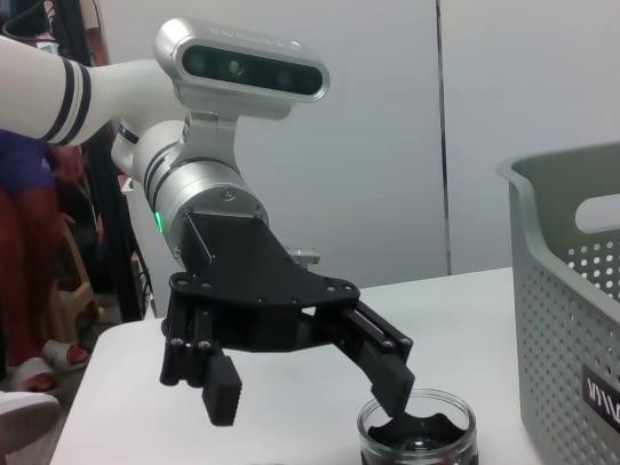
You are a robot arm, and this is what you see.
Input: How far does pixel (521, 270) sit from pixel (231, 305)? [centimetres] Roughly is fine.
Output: 20
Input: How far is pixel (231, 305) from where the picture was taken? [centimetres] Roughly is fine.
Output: 34
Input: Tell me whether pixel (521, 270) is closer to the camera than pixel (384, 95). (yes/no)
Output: Yes.
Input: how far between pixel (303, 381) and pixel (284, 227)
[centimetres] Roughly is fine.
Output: 29
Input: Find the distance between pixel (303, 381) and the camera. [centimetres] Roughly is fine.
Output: 60
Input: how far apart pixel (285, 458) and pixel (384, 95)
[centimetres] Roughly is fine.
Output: 46
